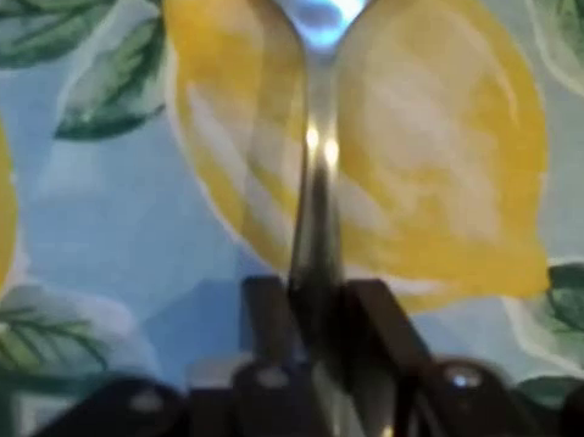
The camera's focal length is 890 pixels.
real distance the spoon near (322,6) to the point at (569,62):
5.3 centimetres
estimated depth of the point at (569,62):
18.8 centimetres
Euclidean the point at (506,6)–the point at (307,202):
5.6 centimetres
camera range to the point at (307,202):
17.2 centimetres
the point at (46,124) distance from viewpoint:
16.1 centimetres
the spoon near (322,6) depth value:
17.0 centimetres
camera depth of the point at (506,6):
18.2 centimetres
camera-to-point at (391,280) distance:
18.4 centimetres
